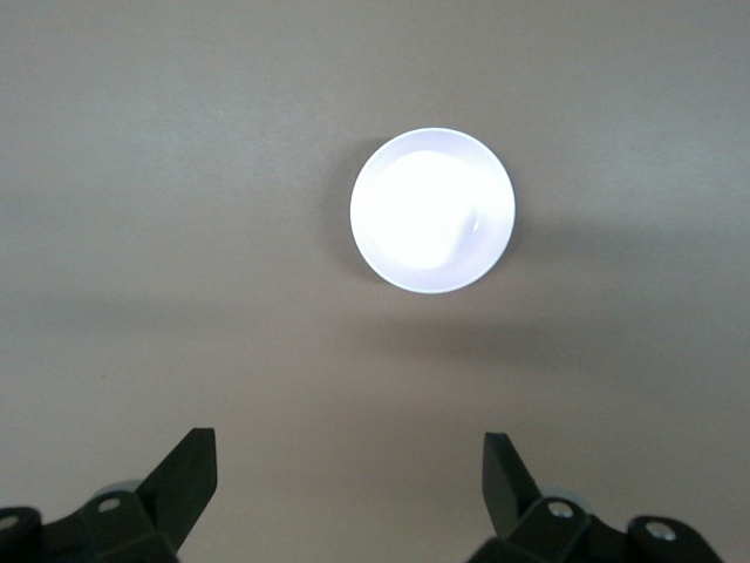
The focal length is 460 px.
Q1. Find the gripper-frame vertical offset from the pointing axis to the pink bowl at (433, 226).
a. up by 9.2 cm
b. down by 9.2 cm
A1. a

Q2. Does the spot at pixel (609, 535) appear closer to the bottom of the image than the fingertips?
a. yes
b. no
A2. a

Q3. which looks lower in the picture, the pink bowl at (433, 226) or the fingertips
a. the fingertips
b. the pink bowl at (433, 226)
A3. a

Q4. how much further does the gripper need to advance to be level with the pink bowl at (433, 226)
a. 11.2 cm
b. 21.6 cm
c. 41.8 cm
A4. b

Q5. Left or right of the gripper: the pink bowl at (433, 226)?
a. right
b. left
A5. a

